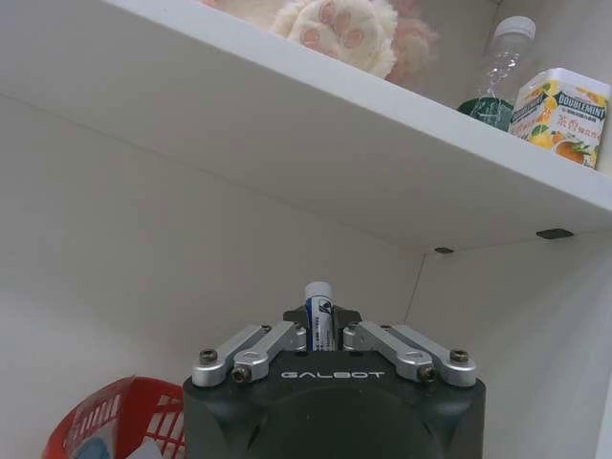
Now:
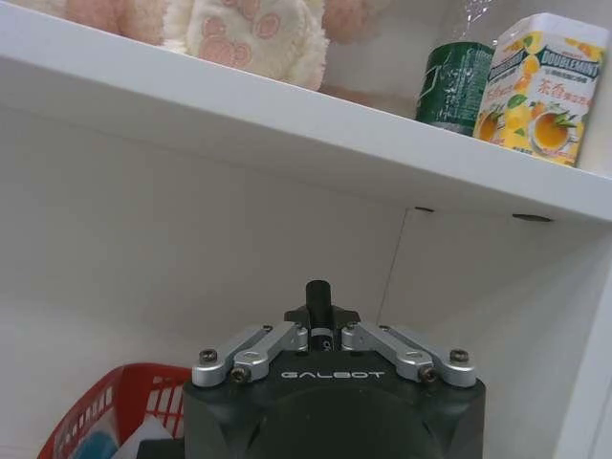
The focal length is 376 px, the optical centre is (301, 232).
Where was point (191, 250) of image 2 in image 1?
[218, 270]
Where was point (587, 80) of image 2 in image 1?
[596, 120]
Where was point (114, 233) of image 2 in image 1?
[148, 245]
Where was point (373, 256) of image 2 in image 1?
[391, 297]
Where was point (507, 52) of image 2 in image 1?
[527, 98]
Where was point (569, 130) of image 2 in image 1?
[585, 156]
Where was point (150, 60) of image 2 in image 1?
[269, 41]
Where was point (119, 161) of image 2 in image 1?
[166, 179]
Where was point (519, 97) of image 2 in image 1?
[542, 127]
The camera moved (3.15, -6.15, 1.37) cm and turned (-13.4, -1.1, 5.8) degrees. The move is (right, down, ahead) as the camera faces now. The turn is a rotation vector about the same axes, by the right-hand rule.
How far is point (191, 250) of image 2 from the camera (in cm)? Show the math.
Same point in image 1: (218, 270)
Lens distortion: small
With the camera's turn undone = (218, 270) rotated by (13.4, 1.1, -5.8) degrees = (225, 190)
Parallax in y = 190 - 250 = -60 px
Pixels from centre = 190 - 232 = -42 px
Depth = (focal length · move down - pixels from centre · move ahead) / parallax = (376 · (-6.15) - (-42) · 1.37) / (-60) = (-2312.4 - (-57.54)) / (-60) = -2254.86 / (-60) = 37.6 cm
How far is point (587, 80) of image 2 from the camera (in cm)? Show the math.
Same point in image 1: (596, 120)
Lens distortion: small
With the camera's turn undone = (596, 120) rotated by (13.4, 1.1, -5.8) degrees = (625, -23)
Parallax in y = -23 - 80 = -103 px
Pixels from centre = -23 - 232 = -255 px
Depth = (focal length · move down - pixels from centre · move ahead) / parallax = (376 · (-6.15) - (-255) · 1.37) / (-103) = (-2312.4 - (-349.35)) / (-103) = -1963.05 / (-103) = 19.1 cm
